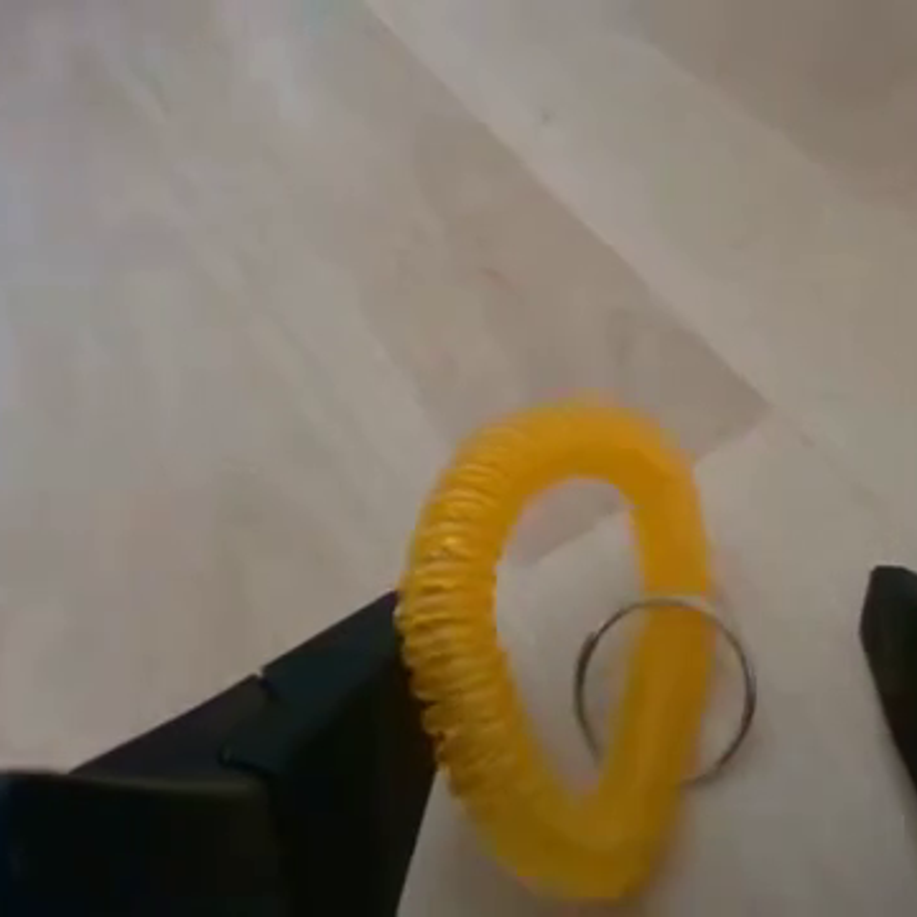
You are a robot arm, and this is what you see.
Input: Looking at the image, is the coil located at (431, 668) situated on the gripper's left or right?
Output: left
